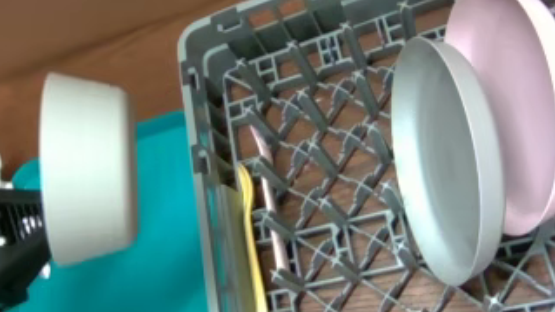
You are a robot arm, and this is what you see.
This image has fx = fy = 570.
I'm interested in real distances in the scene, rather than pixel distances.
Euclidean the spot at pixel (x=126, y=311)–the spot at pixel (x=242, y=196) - 7.4 in
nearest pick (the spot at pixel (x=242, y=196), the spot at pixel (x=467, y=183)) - The spot at pixel (x=467, y=183)
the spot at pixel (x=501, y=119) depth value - 17.9 in
